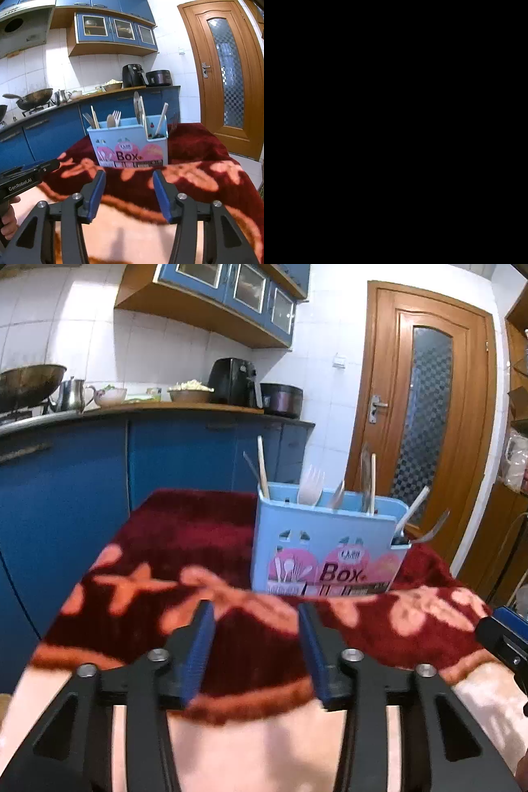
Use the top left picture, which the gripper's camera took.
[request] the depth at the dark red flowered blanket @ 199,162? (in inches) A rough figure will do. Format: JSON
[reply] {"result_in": 10}
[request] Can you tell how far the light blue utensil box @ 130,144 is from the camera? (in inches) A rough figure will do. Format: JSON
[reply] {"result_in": 11}
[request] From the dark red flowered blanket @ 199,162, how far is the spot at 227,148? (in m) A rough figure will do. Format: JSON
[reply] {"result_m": 1.34}
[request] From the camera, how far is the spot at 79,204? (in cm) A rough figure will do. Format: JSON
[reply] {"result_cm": 7}
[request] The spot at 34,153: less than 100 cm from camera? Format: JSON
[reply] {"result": true}
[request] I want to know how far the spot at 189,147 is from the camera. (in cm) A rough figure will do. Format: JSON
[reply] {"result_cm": 34}
